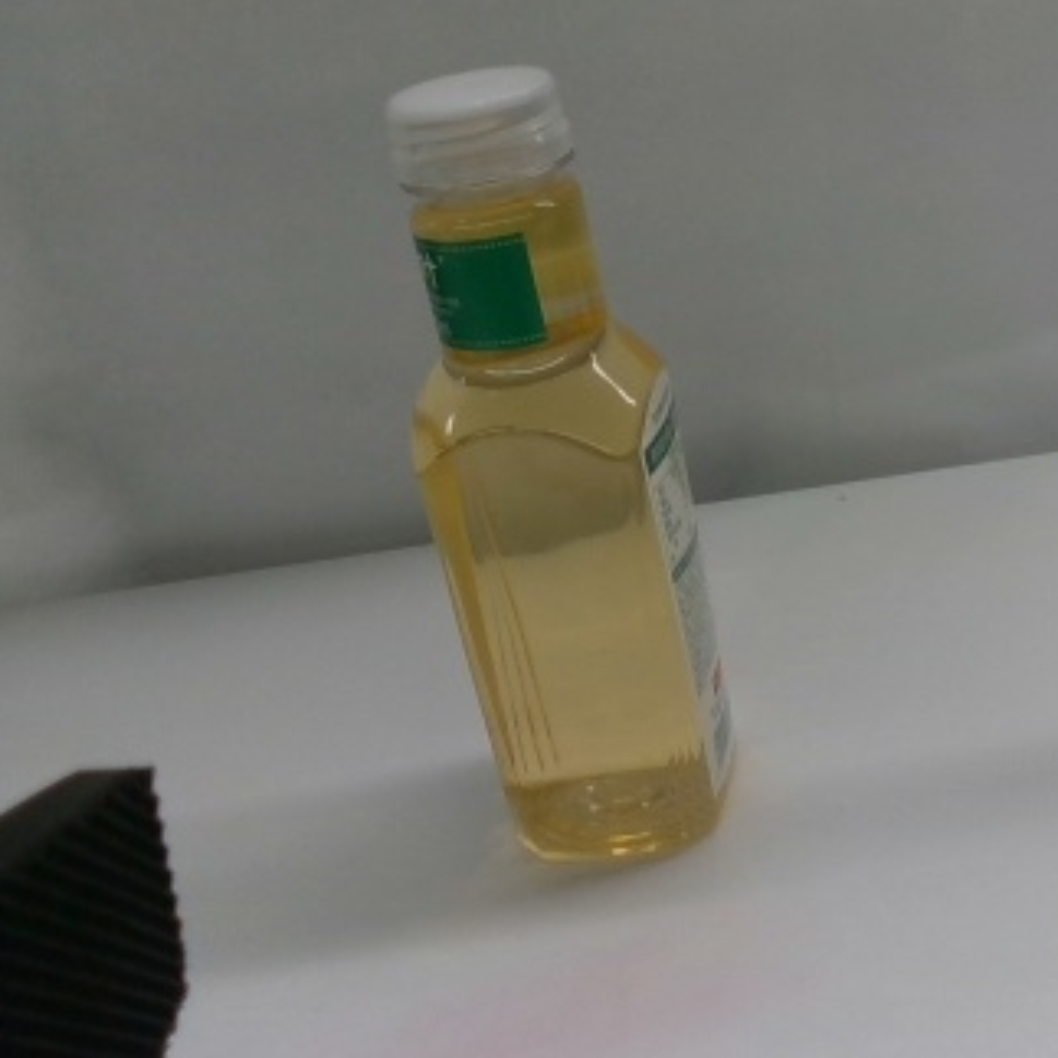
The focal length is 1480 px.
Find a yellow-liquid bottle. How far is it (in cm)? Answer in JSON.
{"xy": [545, 437], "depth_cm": 33.2}
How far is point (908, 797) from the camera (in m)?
0.404
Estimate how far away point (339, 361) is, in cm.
57.0
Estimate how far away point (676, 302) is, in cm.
57.1
